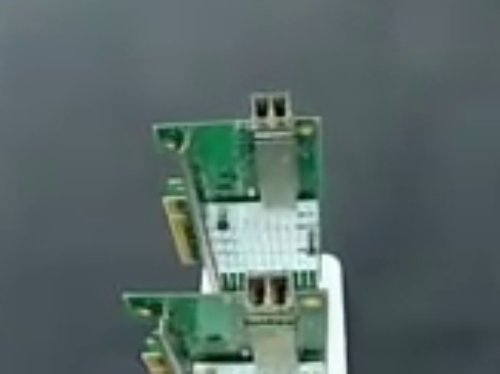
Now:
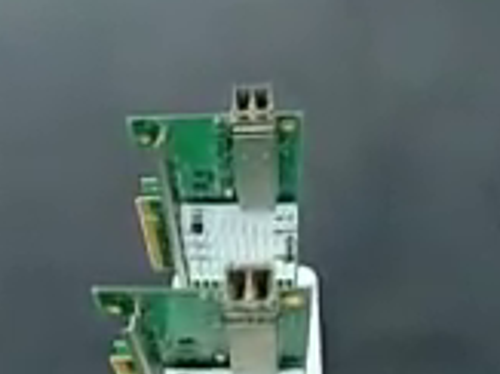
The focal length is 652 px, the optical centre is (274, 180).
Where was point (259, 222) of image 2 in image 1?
[281, 219]
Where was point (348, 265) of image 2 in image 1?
[370, 253]
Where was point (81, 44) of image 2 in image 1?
[101, 34]
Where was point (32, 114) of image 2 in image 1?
[54, 106]
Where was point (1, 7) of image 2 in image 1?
out of view
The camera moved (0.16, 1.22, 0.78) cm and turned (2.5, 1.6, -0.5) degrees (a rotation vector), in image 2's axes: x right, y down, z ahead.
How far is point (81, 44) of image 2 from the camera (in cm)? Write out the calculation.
Match in image 1: (101, 34)
Lens distortion: too large to triangulate
Depth by eye ~ 53.2 cm
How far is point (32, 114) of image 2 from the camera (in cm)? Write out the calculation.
Match in image 1: (54, 106)
Lens distortion: too large to triangulate
Depth by eye ~ 47.5 cm
